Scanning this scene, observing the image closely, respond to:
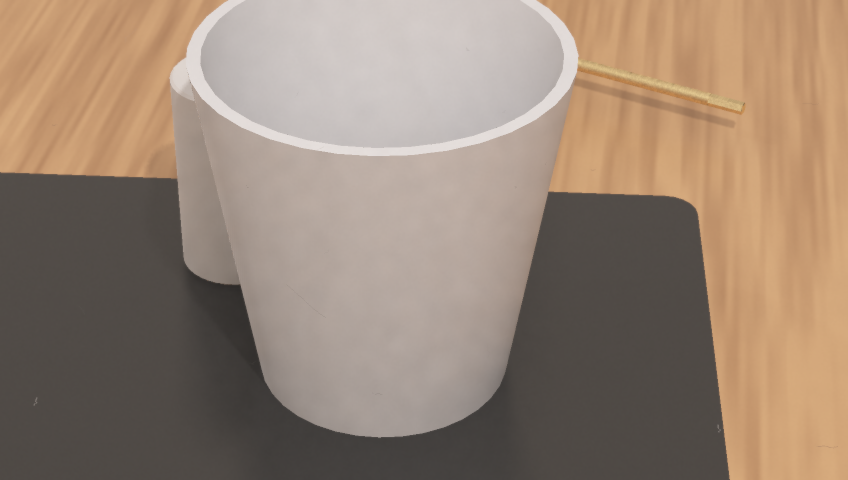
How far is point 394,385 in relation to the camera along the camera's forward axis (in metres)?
0.414

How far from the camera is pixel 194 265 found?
1.553 feet

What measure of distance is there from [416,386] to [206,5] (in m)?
0.219

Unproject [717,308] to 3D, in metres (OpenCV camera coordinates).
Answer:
(0.072, 0.017, 0.467)

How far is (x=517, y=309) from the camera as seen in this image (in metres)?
0.426

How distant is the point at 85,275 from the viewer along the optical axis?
47.5cm

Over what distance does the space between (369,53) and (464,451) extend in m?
0.095

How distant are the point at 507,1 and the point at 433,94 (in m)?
0.032

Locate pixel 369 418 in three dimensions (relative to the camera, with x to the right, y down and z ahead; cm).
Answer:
(-1.2, 4.0, 42.1)

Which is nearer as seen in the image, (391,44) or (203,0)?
(391,44)

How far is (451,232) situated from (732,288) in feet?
0.373

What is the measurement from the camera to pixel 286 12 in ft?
1.413

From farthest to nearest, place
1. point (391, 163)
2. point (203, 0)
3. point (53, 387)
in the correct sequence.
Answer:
point (203, 0) > point (53, 387) > point (391, 163)

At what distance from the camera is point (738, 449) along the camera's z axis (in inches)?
16.69

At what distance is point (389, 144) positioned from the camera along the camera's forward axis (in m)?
0.453

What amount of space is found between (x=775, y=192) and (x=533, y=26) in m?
0.119

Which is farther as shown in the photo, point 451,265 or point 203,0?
point 203,0

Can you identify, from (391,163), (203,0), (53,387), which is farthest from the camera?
(203,0)

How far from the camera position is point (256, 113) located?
43.2cm

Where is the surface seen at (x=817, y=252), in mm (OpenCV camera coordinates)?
(101, 3, 487)

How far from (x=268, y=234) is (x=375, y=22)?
70 millimetres

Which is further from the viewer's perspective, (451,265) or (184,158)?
(184,158)

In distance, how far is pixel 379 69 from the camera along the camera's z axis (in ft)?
1.458
